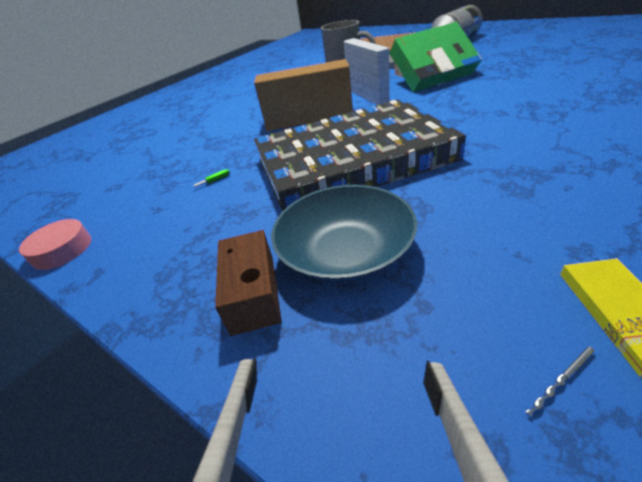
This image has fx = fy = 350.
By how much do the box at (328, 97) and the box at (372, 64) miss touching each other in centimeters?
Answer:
3.8 cm.
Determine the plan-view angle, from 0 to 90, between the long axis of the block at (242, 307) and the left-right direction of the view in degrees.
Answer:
78 deg.
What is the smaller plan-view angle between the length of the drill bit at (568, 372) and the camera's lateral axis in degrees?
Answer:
35 deg.
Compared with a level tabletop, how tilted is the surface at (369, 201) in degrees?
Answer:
50 deg.
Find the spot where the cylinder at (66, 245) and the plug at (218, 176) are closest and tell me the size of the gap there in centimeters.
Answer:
13.6 cm.
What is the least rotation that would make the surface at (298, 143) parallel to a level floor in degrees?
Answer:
0 deg.
